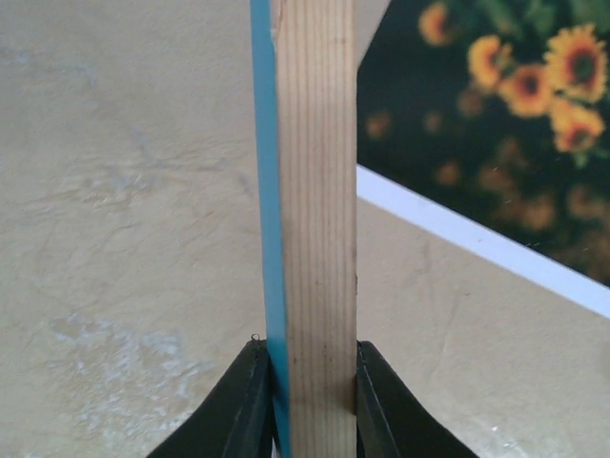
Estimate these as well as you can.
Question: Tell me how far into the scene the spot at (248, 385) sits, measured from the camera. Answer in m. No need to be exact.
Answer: 0.07 m.

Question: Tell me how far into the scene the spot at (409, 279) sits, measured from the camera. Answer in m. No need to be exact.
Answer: 0.22 m.

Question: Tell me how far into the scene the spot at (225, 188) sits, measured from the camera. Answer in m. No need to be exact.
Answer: 0.21 m.

